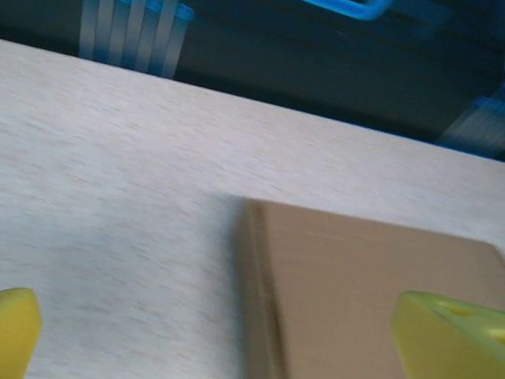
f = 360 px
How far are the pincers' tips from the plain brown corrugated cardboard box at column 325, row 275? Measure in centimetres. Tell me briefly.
It's 20.6 centimeters.

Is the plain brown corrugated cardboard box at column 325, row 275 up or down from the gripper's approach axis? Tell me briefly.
Move down.

